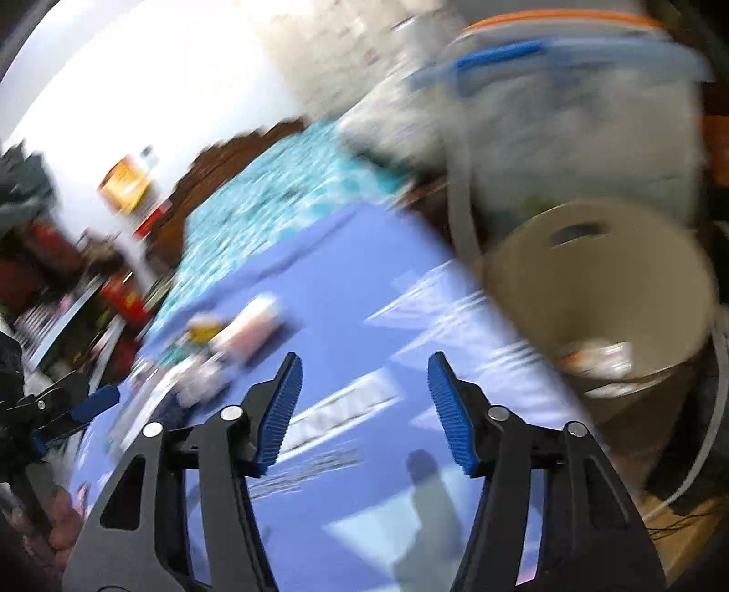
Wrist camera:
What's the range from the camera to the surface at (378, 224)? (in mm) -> 411 millimetres
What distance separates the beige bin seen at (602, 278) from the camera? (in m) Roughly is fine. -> 0.25 metres
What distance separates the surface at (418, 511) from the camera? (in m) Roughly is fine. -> 0.12 metres
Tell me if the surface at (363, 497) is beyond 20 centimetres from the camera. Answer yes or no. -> no
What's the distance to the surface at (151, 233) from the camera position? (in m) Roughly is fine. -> 1.78 metres
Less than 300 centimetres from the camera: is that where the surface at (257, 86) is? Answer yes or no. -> yes
